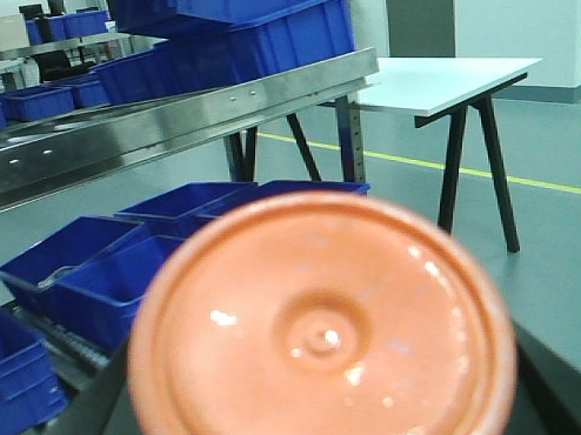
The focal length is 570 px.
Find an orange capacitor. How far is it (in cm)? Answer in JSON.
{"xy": [321, 342], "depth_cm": 8.3}
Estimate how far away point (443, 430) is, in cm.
7.3
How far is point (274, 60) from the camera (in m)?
1.372
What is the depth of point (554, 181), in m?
2.574
